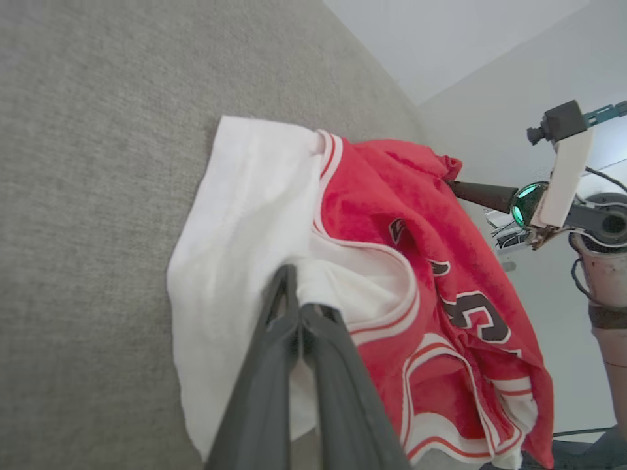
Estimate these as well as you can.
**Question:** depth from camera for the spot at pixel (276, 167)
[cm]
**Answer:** 13.2

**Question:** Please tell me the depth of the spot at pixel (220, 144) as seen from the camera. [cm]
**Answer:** 12.5

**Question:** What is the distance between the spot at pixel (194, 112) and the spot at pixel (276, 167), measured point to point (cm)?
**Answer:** 3.9

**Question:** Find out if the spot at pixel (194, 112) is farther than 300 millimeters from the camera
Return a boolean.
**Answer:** false

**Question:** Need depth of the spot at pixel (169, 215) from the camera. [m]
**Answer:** 0.108

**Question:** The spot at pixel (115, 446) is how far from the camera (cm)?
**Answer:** 8.6

